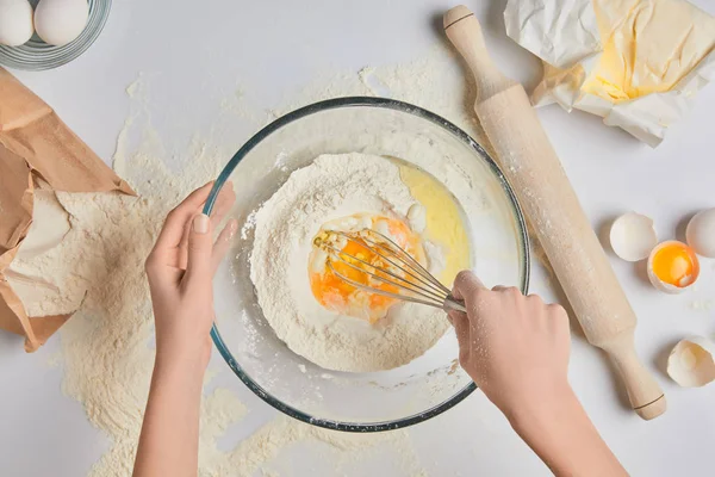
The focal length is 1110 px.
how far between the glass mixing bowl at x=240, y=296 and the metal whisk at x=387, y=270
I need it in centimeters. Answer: 12.5
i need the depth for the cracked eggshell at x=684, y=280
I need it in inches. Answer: 36.7
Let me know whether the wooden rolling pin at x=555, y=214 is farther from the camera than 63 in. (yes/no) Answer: No
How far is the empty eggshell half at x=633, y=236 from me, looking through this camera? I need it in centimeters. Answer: 93.8
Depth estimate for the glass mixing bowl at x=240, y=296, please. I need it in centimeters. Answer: 92.0
